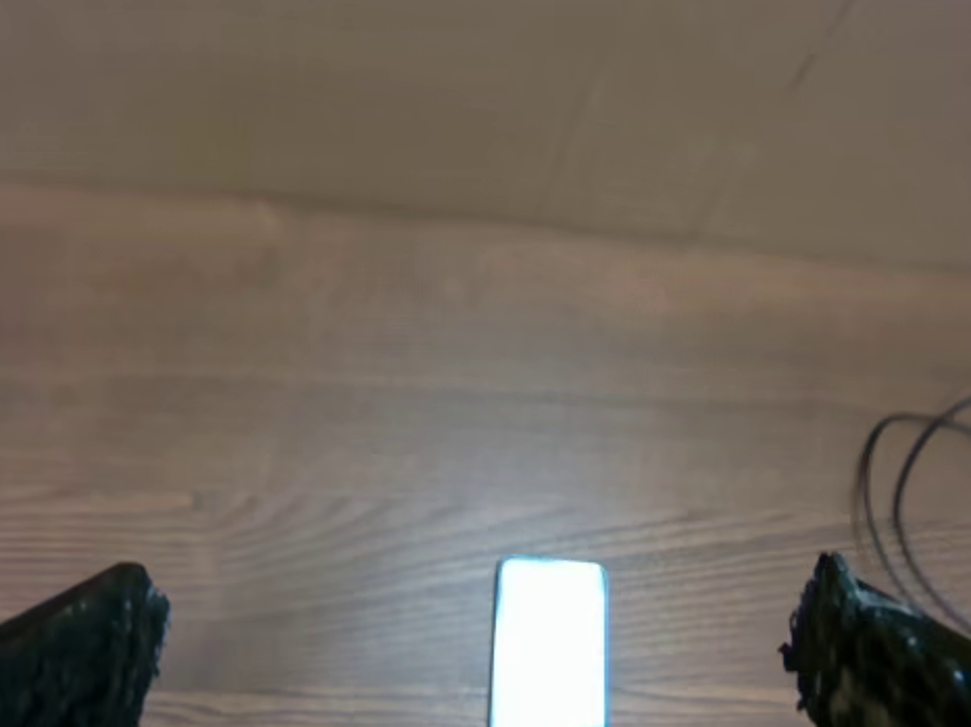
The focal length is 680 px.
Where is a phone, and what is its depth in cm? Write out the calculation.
Location: (551, 630)
Edges: (494, 646), (607, 646)
Size in pixels = 607 - 494 = 113 px
Physical size ≈ 7.5 cm
Depth = focal length * physical size / size in pixels = 680 * 7.5 / 113 = 45.1 cm
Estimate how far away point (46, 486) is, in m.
0.45
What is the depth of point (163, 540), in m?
0.44
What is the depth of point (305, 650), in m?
0.43
